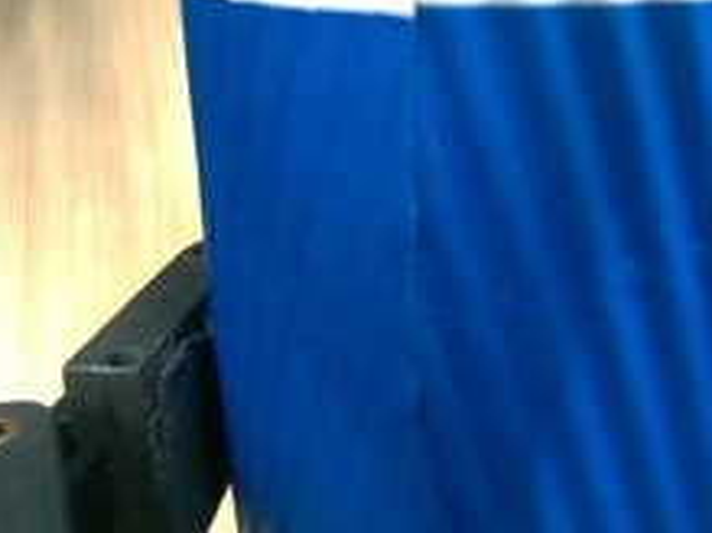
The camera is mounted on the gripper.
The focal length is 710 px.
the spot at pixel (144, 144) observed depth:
0.30 m
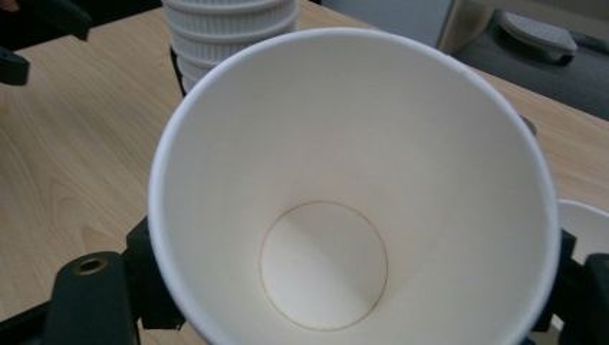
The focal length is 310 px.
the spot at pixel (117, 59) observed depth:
0.42 m
